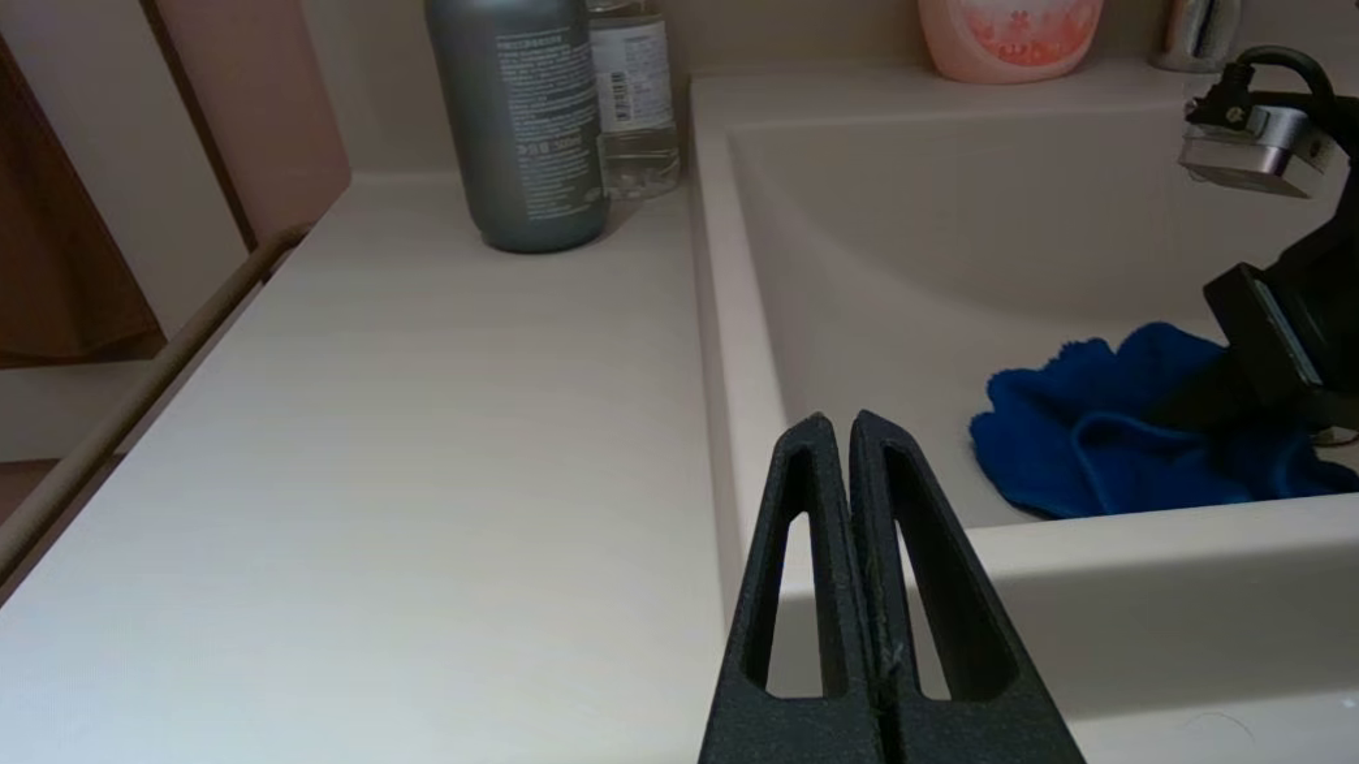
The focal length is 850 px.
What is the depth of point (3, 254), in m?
0.516
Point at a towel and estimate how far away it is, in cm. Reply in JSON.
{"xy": [1074, 460], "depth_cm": 33.6}
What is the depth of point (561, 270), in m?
0.425
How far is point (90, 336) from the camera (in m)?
0.569
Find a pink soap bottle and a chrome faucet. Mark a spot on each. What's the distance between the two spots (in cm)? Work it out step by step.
Pink soap bottle: at (1000, 40), depth ~ 46.5 cm
Chrome faucet: at (1208, 47), depth ~ 48.5 cm
Offset across the image ~ 12.8 cm
Depth offset = 48.5 - 46.5 = 2.0 cm
Total distance = sqrt(offset across the image**2 + depth offset**2) = sqrt(12.8**2 + 2.0**2) = 13.0 cm
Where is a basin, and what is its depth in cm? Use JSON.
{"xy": [953, 225], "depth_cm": 46.2}
